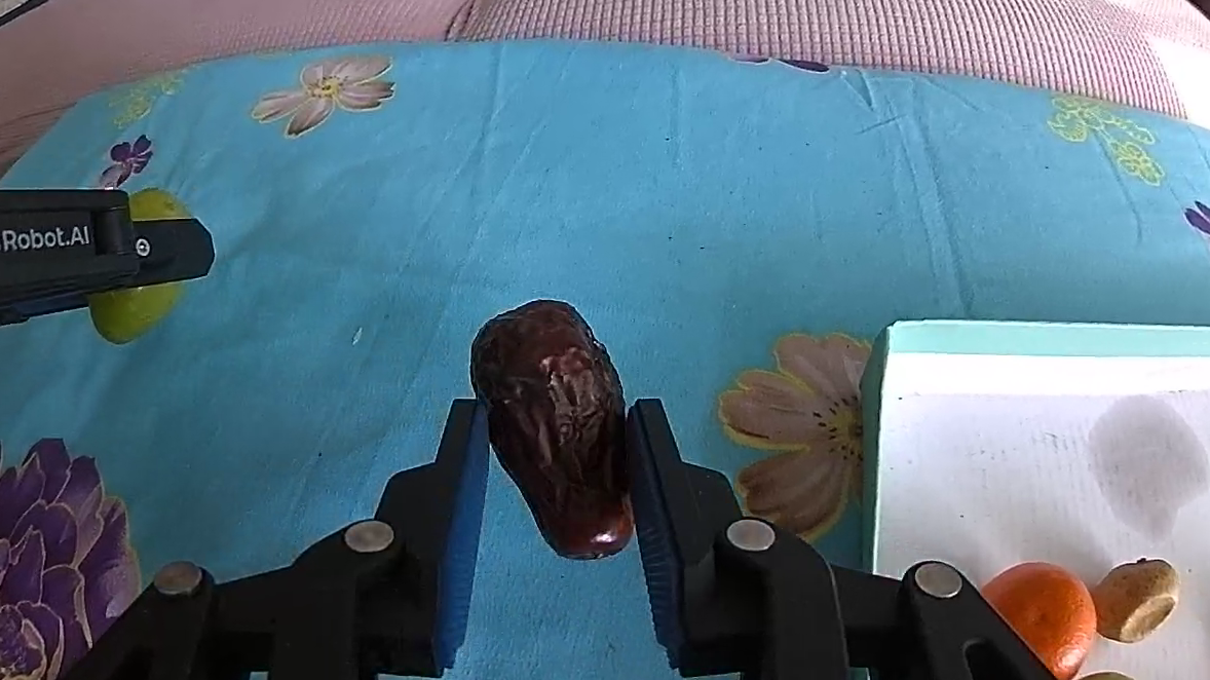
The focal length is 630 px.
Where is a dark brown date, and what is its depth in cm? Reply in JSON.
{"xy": [550, 386], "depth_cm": 11.8}
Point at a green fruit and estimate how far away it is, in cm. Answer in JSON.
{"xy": [127, 312], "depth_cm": 16.6}
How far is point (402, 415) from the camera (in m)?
0.190
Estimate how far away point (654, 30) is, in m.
0.366
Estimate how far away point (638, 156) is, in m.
0.259
